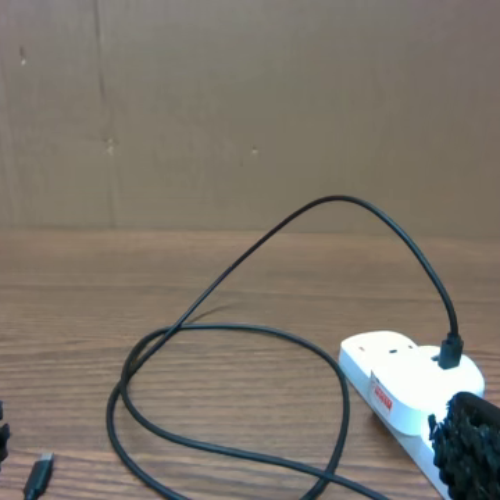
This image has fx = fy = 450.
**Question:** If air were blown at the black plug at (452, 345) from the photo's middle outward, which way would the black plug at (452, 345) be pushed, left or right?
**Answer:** Right

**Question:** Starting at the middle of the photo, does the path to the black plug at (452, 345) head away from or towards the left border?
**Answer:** Away from

